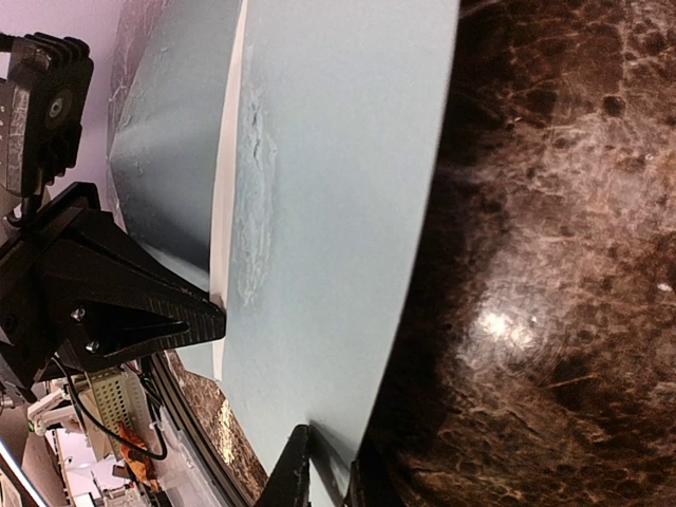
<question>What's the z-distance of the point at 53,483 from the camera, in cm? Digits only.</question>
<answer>227.5</answer>
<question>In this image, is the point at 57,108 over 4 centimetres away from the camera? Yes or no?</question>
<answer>Yes.</answer>
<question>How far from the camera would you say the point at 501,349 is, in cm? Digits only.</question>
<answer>6.0</answer>
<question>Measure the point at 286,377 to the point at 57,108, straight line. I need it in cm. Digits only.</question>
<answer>12.1</answer>
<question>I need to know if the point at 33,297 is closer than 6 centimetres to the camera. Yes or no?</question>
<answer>No.</answer>
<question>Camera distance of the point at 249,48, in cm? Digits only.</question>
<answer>10.2</answer>
